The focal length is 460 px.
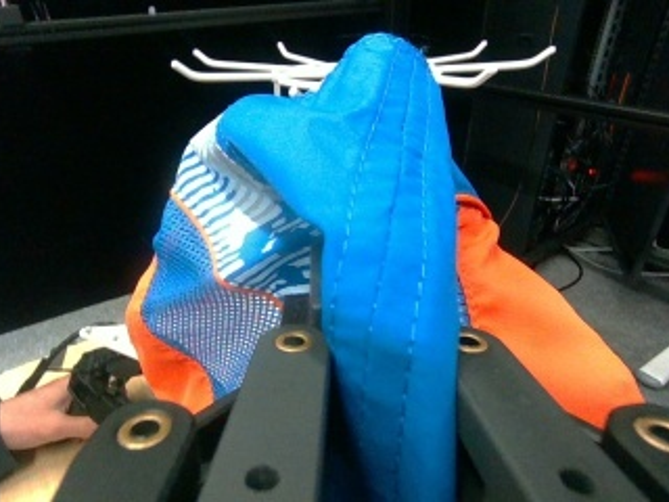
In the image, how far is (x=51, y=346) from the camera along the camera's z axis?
1510mm

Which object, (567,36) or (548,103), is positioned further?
(567,36)

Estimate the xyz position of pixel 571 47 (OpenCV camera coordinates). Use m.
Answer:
(0.705, -0.608, 1.386)

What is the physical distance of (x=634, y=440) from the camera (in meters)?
0.057

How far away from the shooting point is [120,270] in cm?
154.9

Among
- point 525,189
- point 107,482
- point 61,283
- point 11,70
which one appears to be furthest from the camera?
point 525,189

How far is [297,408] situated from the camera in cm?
6.0

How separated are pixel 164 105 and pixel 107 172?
0.880 feet

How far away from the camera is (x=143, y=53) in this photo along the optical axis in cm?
122.7

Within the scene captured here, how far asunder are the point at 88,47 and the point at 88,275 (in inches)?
28.98

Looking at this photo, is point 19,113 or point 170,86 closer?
point 19,113

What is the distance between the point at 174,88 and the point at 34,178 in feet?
1.566

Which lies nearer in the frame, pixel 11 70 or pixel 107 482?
pixel 107 482

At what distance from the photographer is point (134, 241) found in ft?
4.978

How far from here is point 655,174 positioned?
5.160ft

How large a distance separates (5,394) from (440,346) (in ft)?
2.273

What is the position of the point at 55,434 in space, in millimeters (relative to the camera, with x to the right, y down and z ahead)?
(-297, 195, 464)

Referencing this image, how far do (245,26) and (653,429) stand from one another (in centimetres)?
149.0

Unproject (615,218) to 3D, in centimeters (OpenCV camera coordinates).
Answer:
(115.5, -13.4, 193.0)

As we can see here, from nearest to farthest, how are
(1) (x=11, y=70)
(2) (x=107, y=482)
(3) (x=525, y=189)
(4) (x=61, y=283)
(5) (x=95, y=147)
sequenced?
1. (2) (x=107, y=482)
2. (1) (x=11, y=70)
3. (5) (x=95, y=147)
4. (4) (x=61, y=283)
5. (3) (x=525, y=189)

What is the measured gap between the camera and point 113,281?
156.3 cm

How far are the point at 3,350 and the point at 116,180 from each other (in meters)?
0.730

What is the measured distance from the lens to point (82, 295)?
5.024 ft
